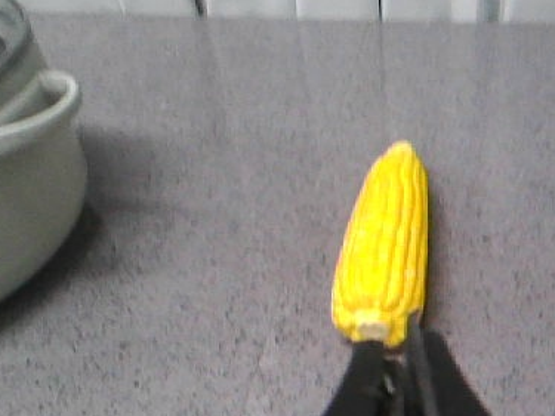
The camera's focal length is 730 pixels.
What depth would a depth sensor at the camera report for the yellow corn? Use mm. 402
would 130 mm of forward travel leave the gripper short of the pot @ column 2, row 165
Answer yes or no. yes
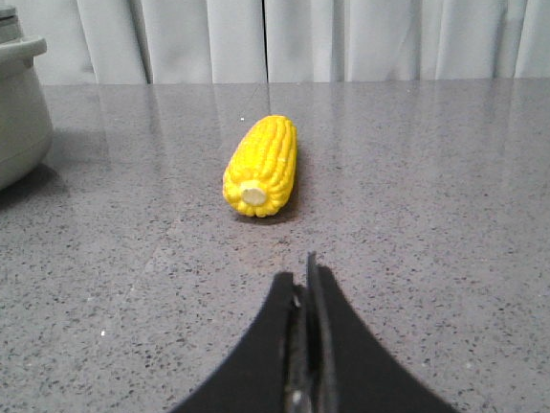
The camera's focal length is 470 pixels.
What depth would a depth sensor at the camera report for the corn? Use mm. 326
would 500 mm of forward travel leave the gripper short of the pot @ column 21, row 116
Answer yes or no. no
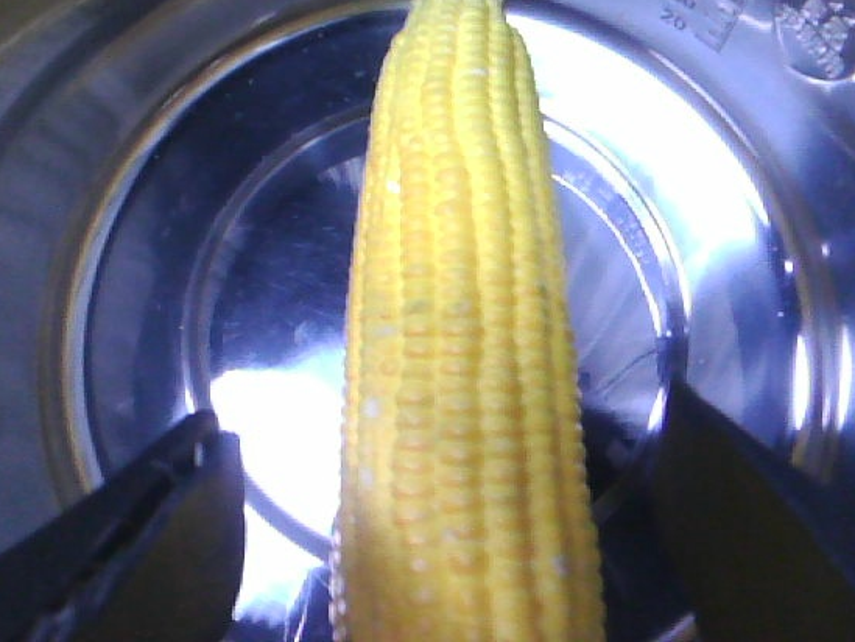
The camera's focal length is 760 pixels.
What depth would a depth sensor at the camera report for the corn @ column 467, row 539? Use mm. 110
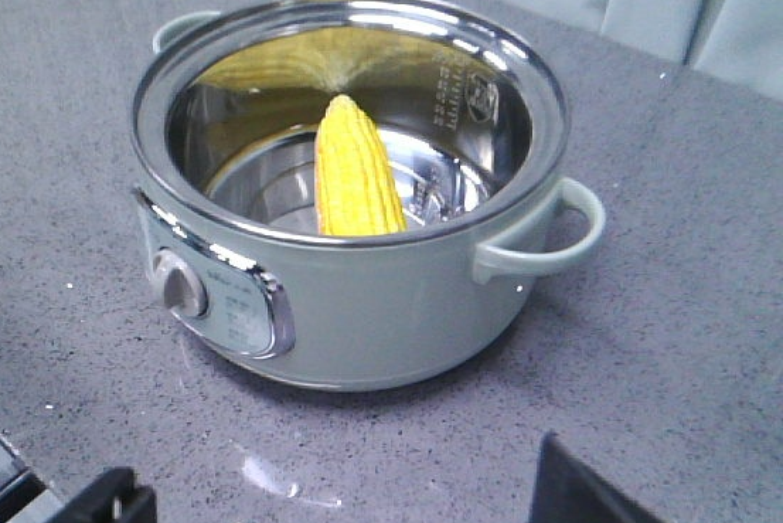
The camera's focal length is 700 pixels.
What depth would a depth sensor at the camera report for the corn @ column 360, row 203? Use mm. 384
